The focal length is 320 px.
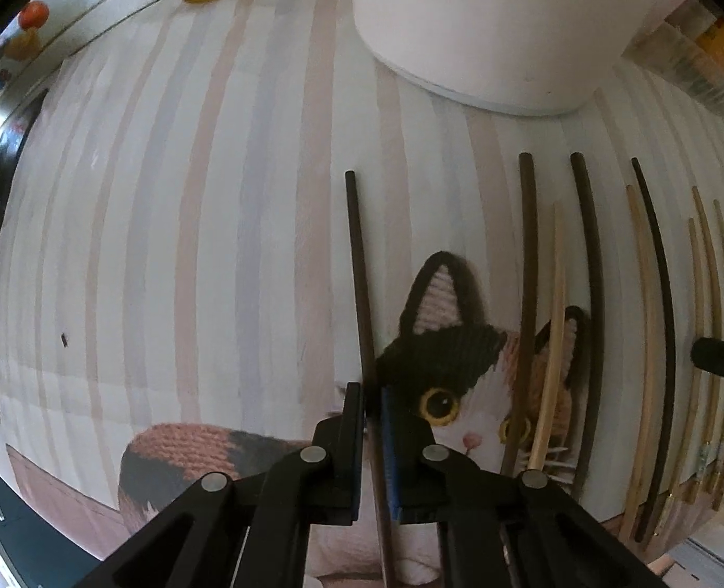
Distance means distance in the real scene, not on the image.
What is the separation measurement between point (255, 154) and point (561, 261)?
15.9 cm

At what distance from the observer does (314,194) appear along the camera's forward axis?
14.0cm

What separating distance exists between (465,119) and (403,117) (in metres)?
0.032

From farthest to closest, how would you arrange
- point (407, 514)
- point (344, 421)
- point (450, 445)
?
point (450, 445), point (344, 421), point (407, 514)

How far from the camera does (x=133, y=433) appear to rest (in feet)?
0.423

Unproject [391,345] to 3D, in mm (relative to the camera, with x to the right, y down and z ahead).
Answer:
(12, 22, 133)

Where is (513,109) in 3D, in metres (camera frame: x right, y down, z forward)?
(0.080, -0.101, 0.137)

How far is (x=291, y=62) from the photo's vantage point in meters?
0.151

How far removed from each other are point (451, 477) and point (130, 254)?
0.584ft

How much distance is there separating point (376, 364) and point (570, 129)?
17.2cm

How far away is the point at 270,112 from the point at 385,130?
0.205 feet

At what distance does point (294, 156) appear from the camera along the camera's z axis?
0.142 m

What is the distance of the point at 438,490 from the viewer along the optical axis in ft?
0.215

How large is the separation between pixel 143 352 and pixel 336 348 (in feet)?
0.329

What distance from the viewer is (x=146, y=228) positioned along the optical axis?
14.1 centimetres

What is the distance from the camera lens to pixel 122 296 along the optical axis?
0.448 feet

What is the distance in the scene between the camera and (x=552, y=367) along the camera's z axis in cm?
12.5

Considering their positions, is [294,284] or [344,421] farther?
[294,284]

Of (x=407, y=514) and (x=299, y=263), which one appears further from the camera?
(x=299, y=263)

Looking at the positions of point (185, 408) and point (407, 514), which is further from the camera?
point (185, 408)

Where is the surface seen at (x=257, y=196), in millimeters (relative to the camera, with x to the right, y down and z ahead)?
(-49, -46, 140)

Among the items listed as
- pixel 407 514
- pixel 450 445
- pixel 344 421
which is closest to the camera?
pixel 407 514

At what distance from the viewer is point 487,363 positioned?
13.0 cm
